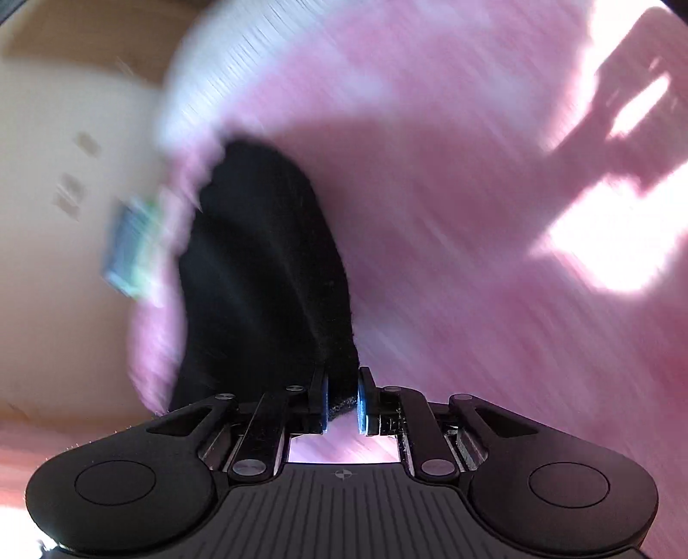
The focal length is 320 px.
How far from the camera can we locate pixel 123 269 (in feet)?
2.496

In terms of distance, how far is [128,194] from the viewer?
1.498 metres

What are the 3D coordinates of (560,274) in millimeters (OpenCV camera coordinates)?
(123, -15, 153)

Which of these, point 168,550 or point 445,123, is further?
point 445,123

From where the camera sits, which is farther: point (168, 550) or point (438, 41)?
point (438, 41)

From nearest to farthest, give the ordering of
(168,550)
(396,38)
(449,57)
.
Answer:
(168,550), (449,57), (396,38)

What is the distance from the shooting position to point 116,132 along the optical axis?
4.381 ft

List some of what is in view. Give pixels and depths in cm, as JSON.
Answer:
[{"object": "pink garment", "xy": [430, 215], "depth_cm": 22.2}]

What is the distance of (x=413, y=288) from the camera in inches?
8.98

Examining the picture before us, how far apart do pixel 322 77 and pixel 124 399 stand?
2072 millimetres

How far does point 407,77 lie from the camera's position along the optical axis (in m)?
0.241

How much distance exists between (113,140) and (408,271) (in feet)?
6.529

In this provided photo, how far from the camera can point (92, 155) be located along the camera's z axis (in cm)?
127.5

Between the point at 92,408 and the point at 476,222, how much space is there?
2.090 metres

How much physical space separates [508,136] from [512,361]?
148 mm

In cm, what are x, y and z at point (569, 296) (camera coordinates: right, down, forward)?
(12.6, -0.3, 14.9)

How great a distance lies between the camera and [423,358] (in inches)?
8.44

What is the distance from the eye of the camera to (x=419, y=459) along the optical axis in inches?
2.41
